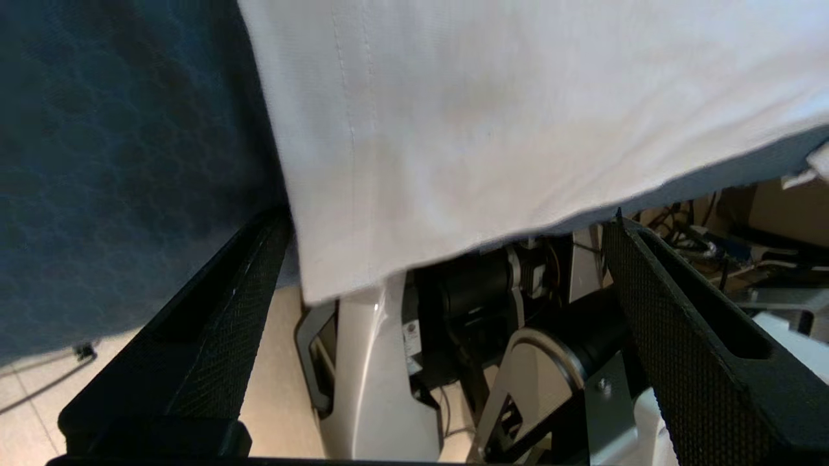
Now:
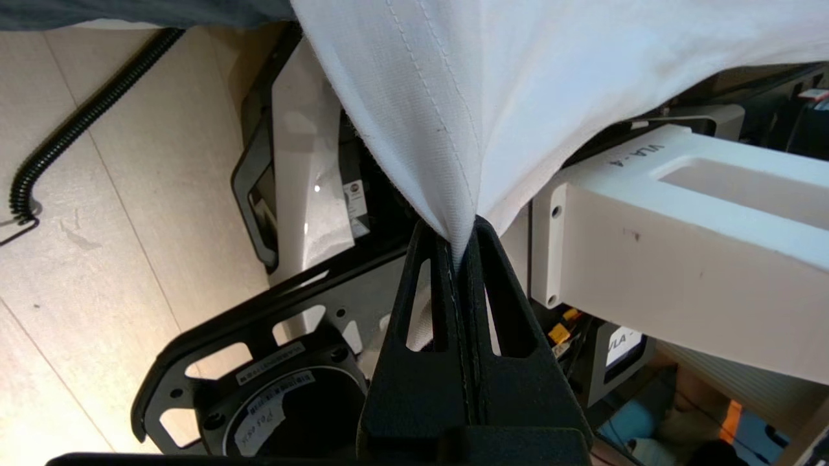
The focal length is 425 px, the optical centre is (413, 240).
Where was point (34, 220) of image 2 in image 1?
[92, 355]
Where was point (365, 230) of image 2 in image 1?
[418, 368]
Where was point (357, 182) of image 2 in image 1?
[414, 322]
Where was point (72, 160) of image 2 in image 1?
hidden
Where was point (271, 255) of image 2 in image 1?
[326, 400]
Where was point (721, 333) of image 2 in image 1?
out of view
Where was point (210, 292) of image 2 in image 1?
[250, 415]
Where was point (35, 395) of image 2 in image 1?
out of view
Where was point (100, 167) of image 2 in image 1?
hidden
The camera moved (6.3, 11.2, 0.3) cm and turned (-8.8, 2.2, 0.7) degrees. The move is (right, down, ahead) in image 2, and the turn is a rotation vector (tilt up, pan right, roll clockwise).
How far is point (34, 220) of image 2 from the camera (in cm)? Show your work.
Match in image 1: (92, 355)
Lens distortion: small
Without the rotation = (92, 355) rotated by (8.8, -2.2, -0.7) degrees = (77, 294)
Disparity in y = 294 − 220 = 74 px
Pixels from centre = 294 − 240 = 54 px
Depth = (focal length × move down − pixels from centre × move ahead) / disparity = (425 × 11.2 − 54 × 0.3) / 74 = (4760 − 16.2) / 74 = 4743.8 / 74 = 64.1 cm
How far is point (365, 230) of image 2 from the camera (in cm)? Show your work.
Match in image 1: (418, 368)
Lens distortion: small
Without the rotation = (418, 368) rotated by (8.8, -2.2, -0.7) degrees = (403, 299)
Disparity in y = 299 − 230 = 69 px
Pixels from centre = 299 − 240 = 59 px
Depth = (focal length × move down − pixels from centre × move ahead) / disparity = (425 × 11.2 − 59 × 0.3) / 69 = (4760 − 17.7) / 69 = 4742.3 / 69 = 68.7 cm
